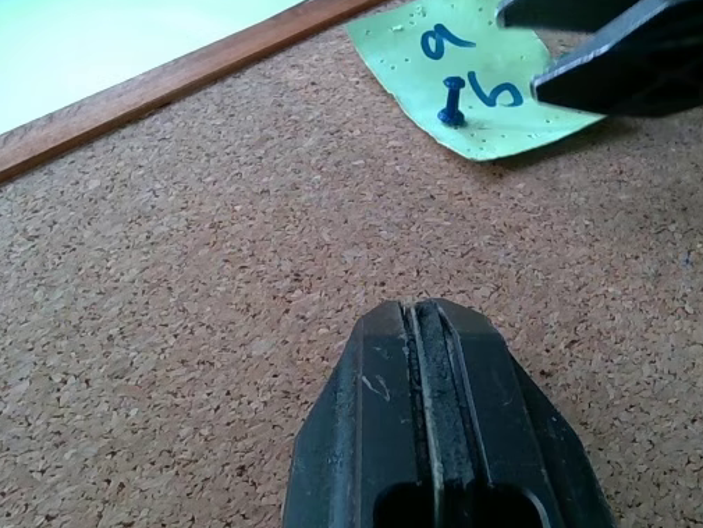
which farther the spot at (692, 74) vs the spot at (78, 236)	the spot at (78, 236)
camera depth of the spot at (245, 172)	14.7 cm
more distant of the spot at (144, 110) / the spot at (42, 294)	the spot at (144, 110)
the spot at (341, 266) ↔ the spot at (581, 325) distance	5.2 cm
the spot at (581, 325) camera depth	10.9 cm
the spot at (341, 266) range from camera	12.3 cm
